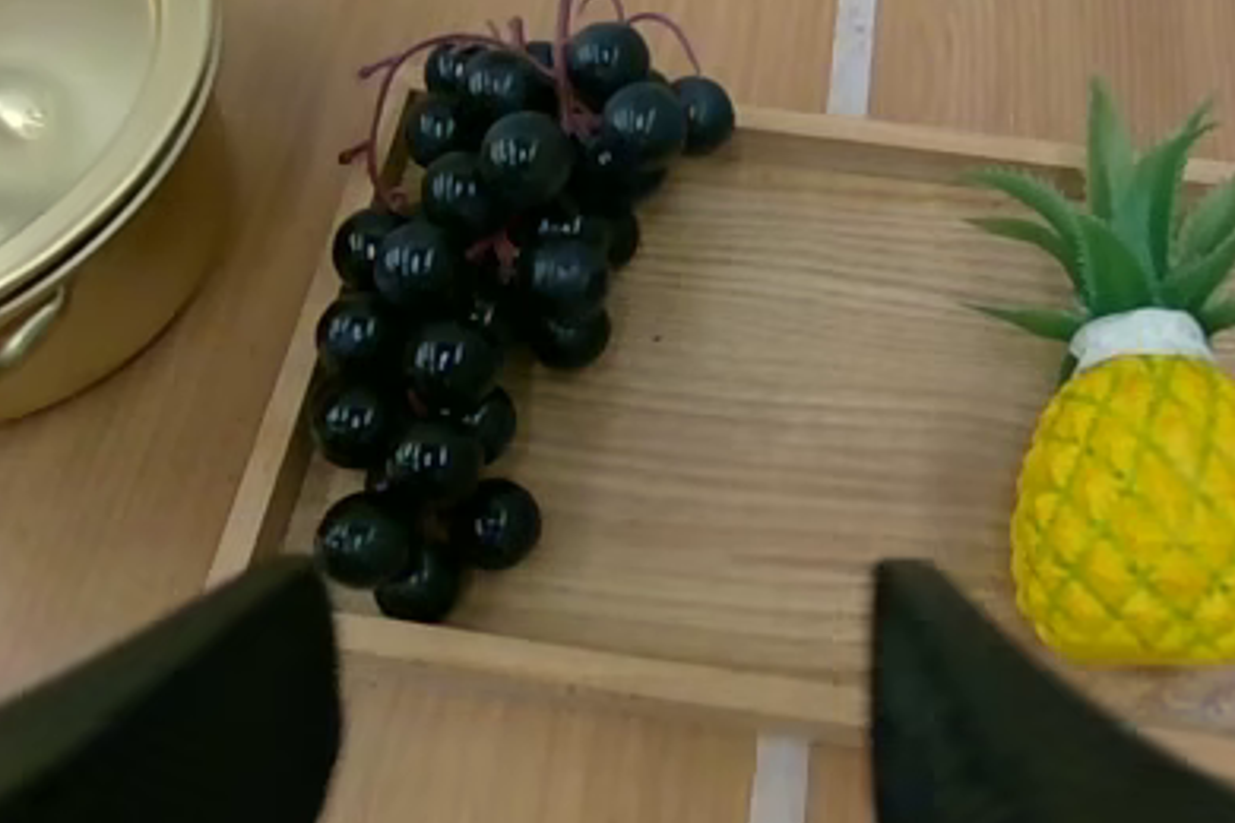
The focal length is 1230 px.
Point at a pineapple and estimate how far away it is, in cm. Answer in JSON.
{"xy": [1151, 511], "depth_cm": 23.9}
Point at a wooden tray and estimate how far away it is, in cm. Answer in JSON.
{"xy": [799, 416], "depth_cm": 31.1}
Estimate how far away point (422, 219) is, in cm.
28.9
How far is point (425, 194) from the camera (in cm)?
29.1
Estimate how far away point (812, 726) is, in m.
0.267
